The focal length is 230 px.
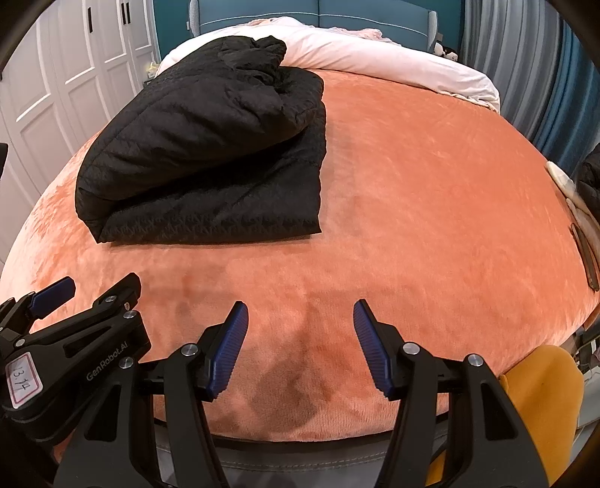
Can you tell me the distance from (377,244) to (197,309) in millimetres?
147

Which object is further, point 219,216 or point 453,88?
point 453,88

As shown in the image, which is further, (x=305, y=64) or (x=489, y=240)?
(x=305, y=64)

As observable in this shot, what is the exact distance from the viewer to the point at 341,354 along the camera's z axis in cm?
13.2

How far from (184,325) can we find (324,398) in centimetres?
10.4

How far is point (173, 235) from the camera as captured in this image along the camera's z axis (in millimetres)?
164

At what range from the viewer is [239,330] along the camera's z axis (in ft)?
0.33

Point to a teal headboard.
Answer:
[318,11]

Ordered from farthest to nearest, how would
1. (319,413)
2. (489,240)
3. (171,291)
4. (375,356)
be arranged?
1. (489,240)
2. (171,291)
3. (319,413)
4. (375,356)

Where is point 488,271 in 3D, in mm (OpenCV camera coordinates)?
(177, 21, 165)

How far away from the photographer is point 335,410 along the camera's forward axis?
0.366 feet

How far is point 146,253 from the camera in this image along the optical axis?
17.3cm

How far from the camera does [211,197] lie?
0.16 m

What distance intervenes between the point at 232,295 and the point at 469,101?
114.0cm

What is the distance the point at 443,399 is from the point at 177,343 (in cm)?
18.2

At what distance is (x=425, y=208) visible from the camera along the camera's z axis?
209 millimetres

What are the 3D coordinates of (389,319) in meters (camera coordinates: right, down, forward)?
(0.060, 0.047, 0.144)

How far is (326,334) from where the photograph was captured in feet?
0.46
